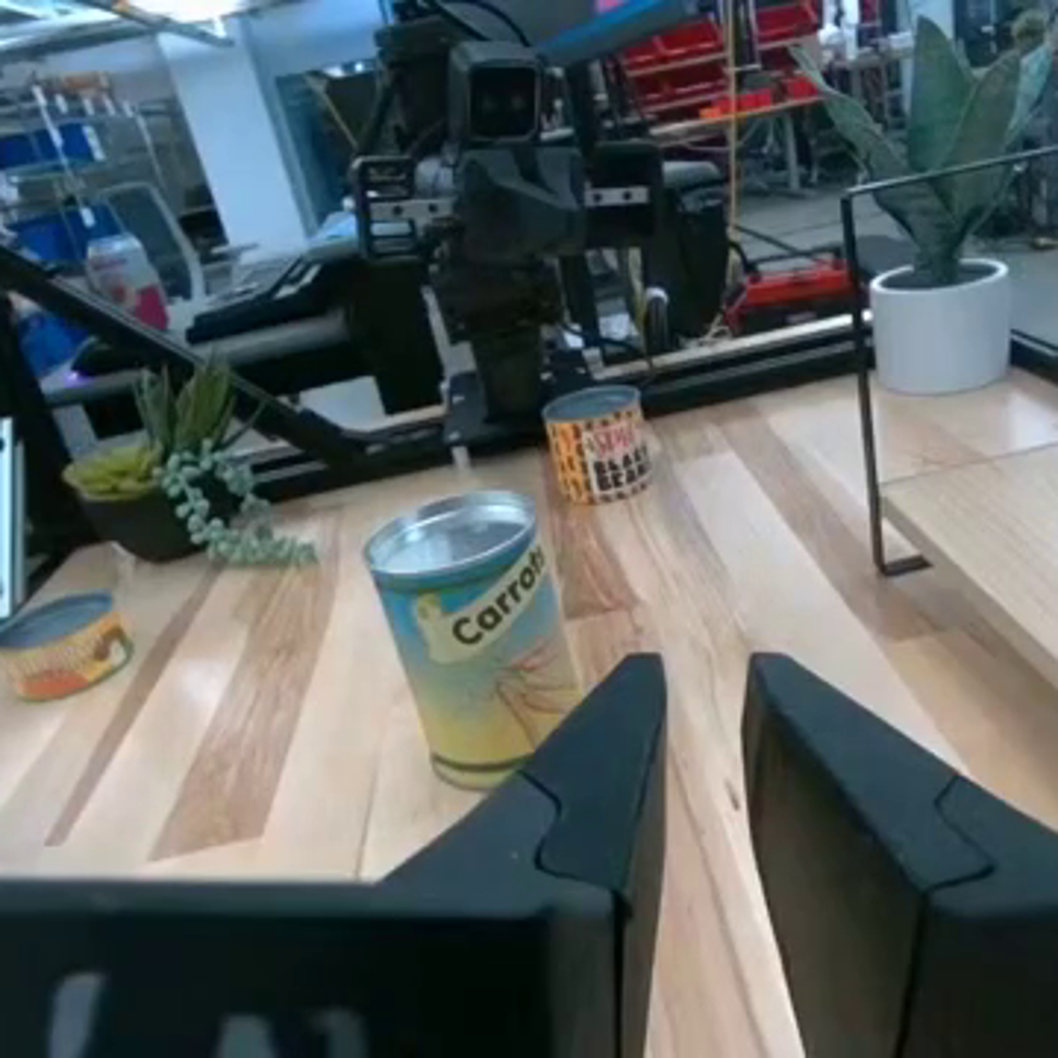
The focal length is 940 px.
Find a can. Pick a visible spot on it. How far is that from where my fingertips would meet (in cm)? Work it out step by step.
Where the fingertips would meet: pixel (713, 692), depth ≈ 10.9 cm
Can: pixel (459, 559), depth ≈ 33.7 cm
Ahead = object depth − fingertip depth = 33.7 − 10.9 = 22.8 cm
Right of the fingertips ≈ -6.9 cm
Down from the fingertips ≈ -0.9 cm
Distance = √(ahead² + right² + down²) = √(22.8² + (-6.9)² + (-0.9)²) = 23.8 cm
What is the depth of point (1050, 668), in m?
0.308
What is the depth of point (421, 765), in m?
0.397
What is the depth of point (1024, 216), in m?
4.532
